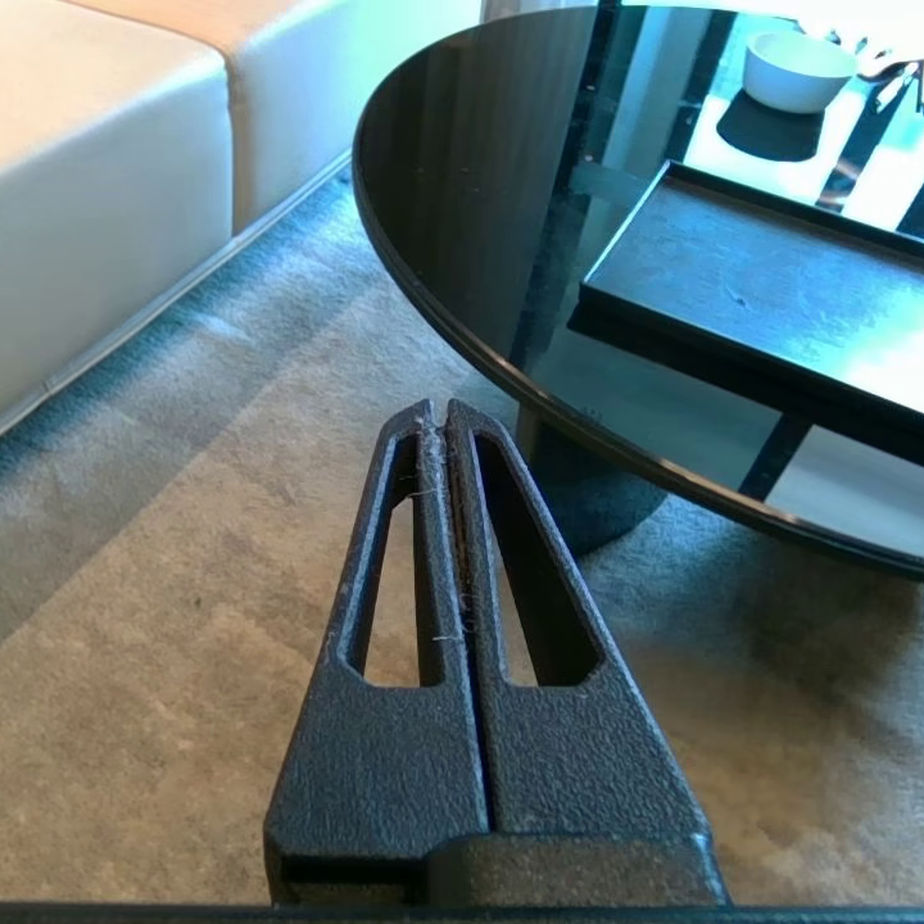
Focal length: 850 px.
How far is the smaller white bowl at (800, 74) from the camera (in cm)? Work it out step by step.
Actual size ≈ 10.4 cm
Opposite edges: (746, 60), (843, 86)
Apparent size = sqrt((843 - 746)^2 + (86 - 60)^2) = 100 px
Distance from the camera = focal length * actual size / apparent size = 850 * 10.4 / 100 = 88.4 cm
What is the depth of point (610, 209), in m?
0.743
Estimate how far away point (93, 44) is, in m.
0.961
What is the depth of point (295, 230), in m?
1.495
